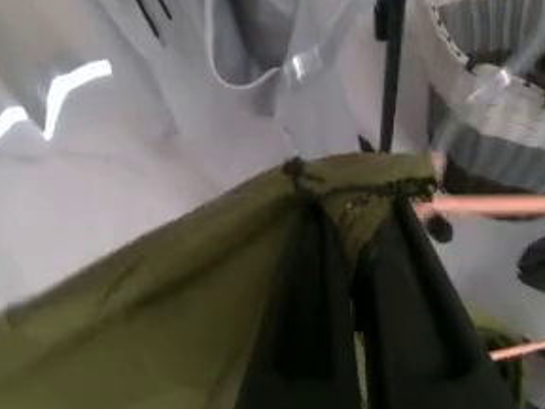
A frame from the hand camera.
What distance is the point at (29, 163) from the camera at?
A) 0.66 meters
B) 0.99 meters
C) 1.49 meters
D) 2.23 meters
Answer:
C
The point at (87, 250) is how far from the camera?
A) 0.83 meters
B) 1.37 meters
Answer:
B
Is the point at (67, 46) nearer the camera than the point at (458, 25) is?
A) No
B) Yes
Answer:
A
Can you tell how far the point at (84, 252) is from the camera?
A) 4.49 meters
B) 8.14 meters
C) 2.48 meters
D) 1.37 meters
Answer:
D
